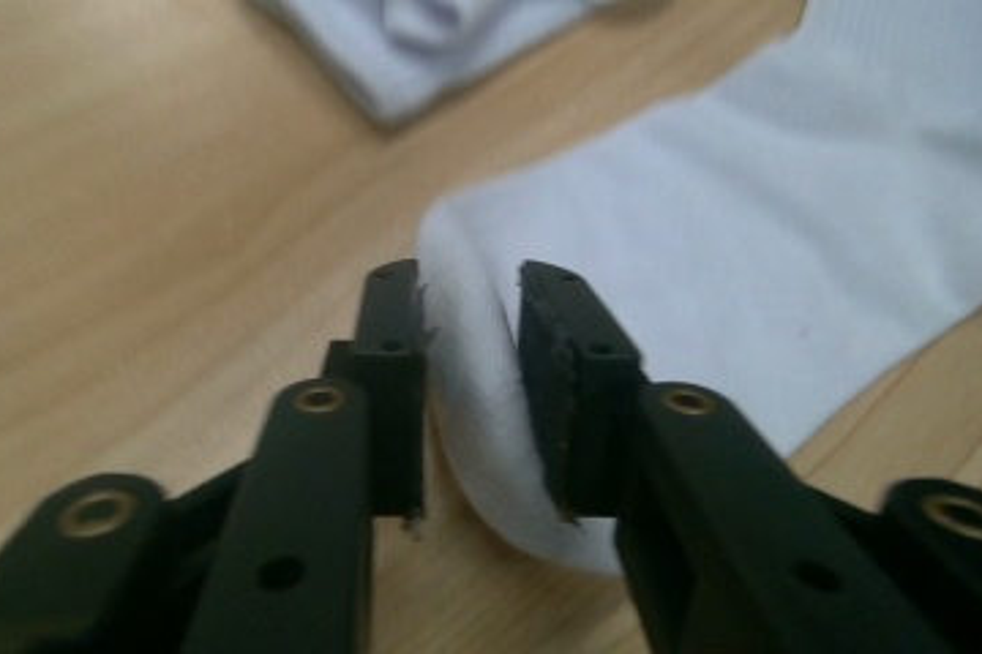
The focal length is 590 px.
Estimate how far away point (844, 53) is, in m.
0.172
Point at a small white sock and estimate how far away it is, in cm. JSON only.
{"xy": [778, 222], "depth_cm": 14.7}
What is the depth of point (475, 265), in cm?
11.6
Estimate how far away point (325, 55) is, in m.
0.153
